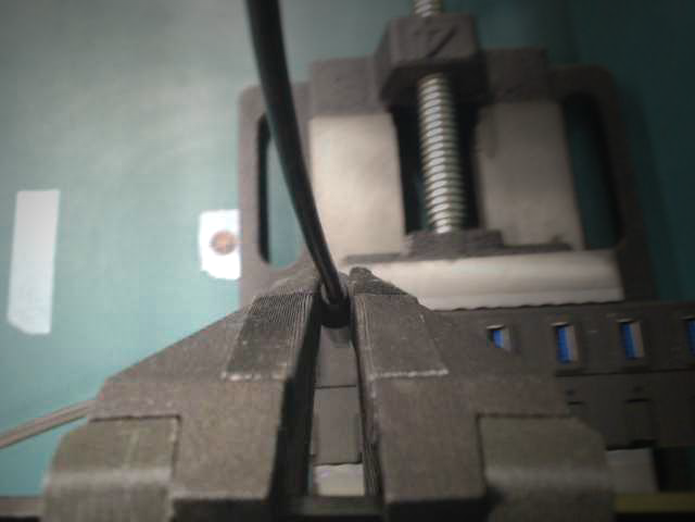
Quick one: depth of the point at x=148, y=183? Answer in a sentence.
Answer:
In this image, the depth of the point at x=148, y=183 is roughly 30.3 centimeters.
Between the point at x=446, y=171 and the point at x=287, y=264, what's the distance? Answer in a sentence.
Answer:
A straight line from the point at x=446, y=171 to the point at x=287, y=264 would be 7.9 centimeters long.
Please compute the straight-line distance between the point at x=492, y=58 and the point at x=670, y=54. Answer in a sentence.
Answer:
The segment joining the point at x=492, y=58 and the point at x=670, y=54 has a length of 9.0 centimeters.
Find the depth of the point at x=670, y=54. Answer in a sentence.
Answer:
The point at x=670, y=54 sits 31.3 centimeters from the camera.
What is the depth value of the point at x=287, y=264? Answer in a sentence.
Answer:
The z-distance from the camera to the point at x=287, y=264 is 29.1 centimeters.
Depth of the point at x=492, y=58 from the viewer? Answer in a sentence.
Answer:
The range from the camera to the point at x=492, y=58 is 28.6 centimeters.
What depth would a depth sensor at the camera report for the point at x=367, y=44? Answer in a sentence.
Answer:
From the viewpoint of this photo, the point at x=367, y=44 is 32.0 centimeters away.
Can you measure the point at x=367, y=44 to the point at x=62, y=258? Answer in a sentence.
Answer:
The Euclidean distance from the point at x=367, y=44 to the point at x=62, y=258 measures 16.3 centimeters.
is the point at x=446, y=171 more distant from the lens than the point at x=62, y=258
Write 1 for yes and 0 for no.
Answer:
0
